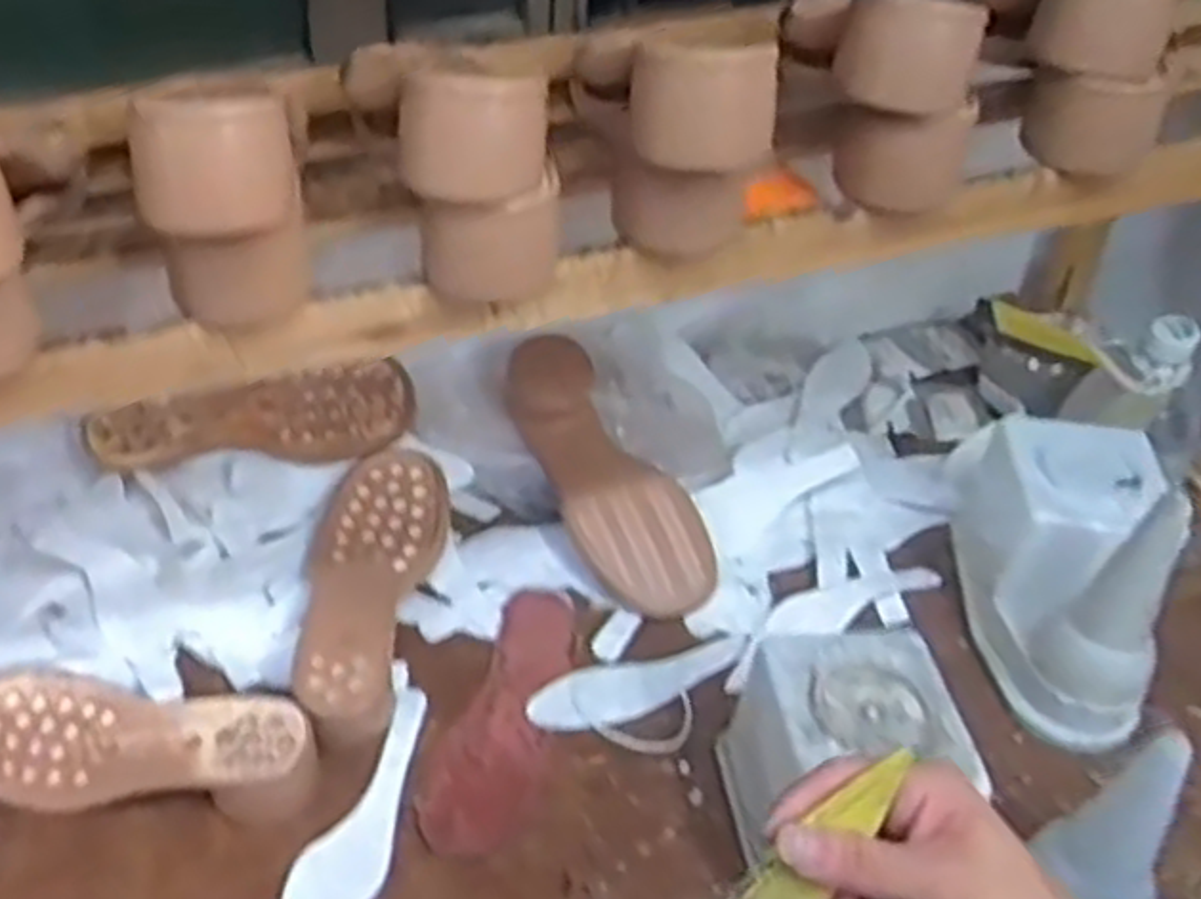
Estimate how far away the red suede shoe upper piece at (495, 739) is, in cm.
76.3
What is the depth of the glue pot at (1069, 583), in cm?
75.7
